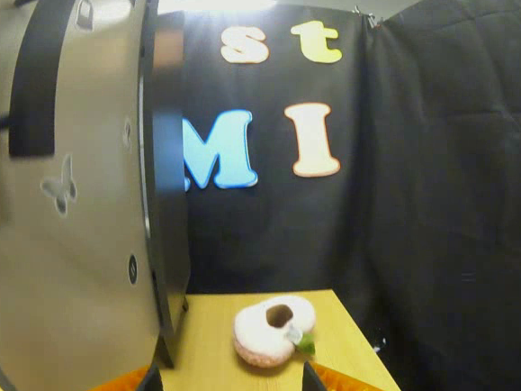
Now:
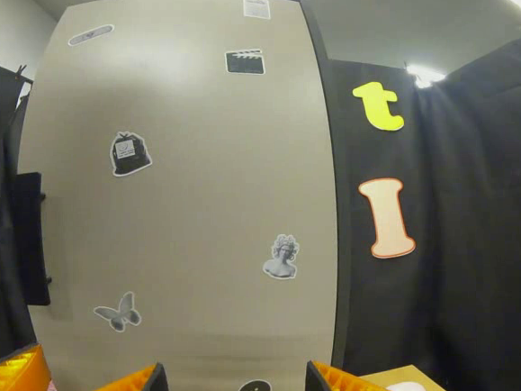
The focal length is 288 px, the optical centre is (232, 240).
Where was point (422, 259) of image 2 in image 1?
[348, 179]
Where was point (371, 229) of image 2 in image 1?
[293, 149]
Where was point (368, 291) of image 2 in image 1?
[289, 207]
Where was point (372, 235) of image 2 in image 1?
[295, 154]
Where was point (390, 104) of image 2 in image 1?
[329, 40]
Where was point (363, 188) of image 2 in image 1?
[288, 112]
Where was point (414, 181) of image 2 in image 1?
[345, 107]
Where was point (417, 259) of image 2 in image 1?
[342, 179]
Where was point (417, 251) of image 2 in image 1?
[343, 172]
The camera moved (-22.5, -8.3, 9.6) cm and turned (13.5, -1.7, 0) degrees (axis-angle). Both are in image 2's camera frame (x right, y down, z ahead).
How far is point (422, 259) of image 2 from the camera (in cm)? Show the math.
Match in image 1: (348, 179)
Lens distortion: too large to triangulate
Depth ≈ 83.5 cm
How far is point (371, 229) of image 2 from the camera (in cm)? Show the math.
Match in image 1: (293, 149)
Lens distortion: too large to triangulate
Depth ≈ 87.6 cm
